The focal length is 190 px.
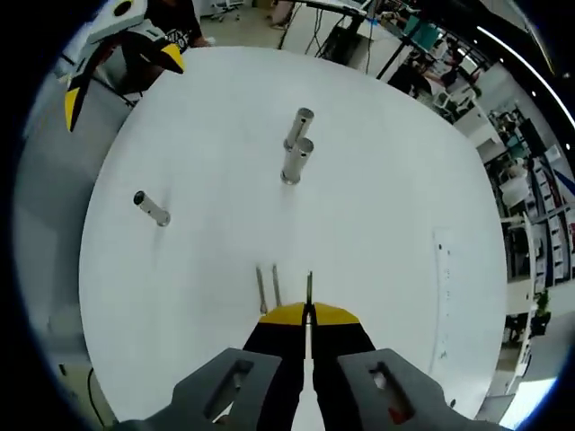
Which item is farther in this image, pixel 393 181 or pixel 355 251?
pixel 393 181

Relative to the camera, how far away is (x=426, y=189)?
309 millimetres

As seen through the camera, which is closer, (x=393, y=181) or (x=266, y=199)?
(x=266, y=199)

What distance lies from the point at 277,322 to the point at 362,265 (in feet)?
0.548

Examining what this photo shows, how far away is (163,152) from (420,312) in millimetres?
447

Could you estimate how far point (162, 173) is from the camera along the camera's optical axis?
19.0cm

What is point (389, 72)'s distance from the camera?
1.392m

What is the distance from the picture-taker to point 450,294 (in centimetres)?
25.7

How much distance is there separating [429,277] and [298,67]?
0.494 m

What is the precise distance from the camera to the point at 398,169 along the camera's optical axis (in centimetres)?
29.8

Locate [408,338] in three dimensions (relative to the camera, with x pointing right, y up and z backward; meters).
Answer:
(0.163, -0.182, -0.210)

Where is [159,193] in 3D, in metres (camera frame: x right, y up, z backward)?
(-0.171, 0.031, -0.183)

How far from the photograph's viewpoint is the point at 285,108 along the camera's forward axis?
271mm

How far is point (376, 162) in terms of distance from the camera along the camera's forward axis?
28.7cm

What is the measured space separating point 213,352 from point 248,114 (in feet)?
1.042

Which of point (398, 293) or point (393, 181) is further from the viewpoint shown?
point (393, 181)

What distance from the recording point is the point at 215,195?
202 mm
